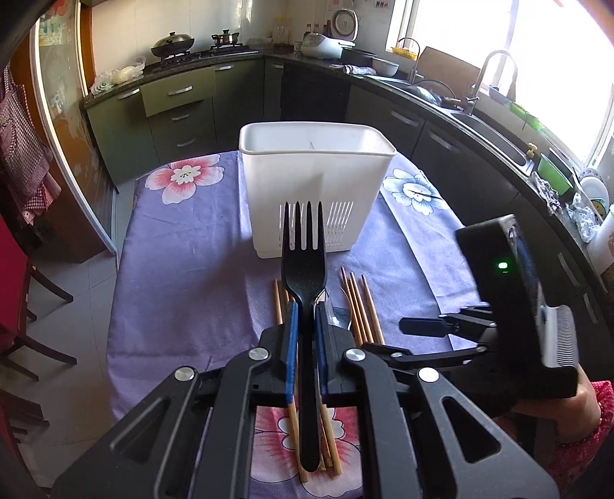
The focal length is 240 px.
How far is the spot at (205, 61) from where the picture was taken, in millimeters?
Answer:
It's about 1039 millimeters away.
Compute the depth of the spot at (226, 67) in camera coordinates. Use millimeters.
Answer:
1157 millimeters or so.
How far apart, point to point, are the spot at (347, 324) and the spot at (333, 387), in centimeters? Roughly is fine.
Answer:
Roughly 20 centimeters in a straight line.
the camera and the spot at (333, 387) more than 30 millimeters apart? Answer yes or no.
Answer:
yes
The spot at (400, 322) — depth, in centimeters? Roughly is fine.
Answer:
Close to 23 centimeters.
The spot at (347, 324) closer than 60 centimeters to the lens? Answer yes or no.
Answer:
yes
